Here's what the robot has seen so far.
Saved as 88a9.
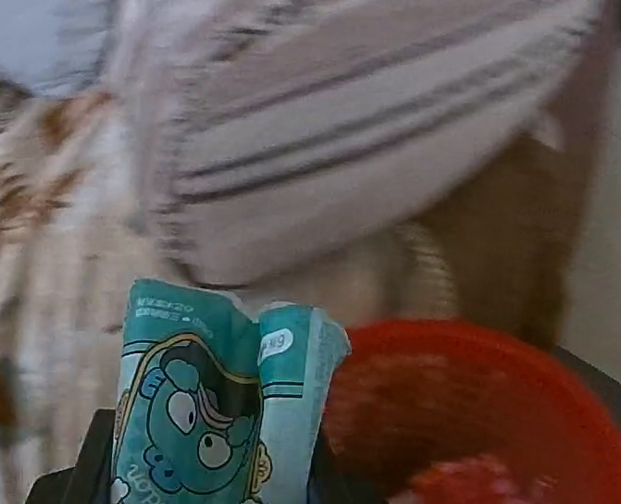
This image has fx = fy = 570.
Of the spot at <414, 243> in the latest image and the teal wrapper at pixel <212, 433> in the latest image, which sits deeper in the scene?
the spot at <414, 243> in the latest image
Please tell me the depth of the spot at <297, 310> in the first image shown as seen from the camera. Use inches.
approx. 4.4 inches
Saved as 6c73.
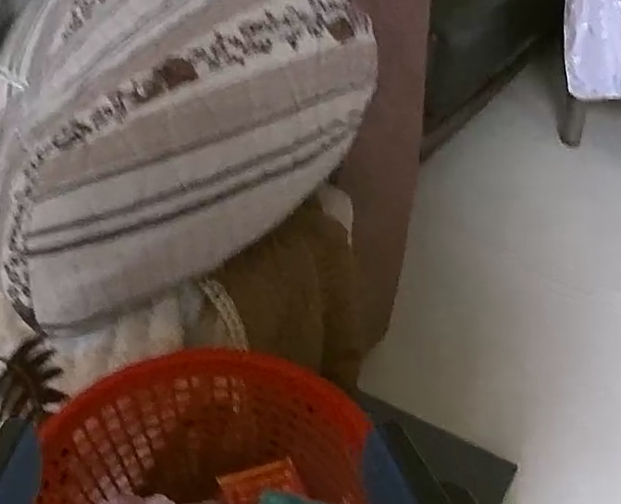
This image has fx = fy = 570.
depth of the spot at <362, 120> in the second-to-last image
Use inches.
approx. 10.0 inches
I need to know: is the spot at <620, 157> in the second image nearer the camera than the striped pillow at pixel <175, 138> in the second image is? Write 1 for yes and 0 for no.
0
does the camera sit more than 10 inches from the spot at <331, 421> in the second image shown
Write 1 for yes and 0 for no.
1
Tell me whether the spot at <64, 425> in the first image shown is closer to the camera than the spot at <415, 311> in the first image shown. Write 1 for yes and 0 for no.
1
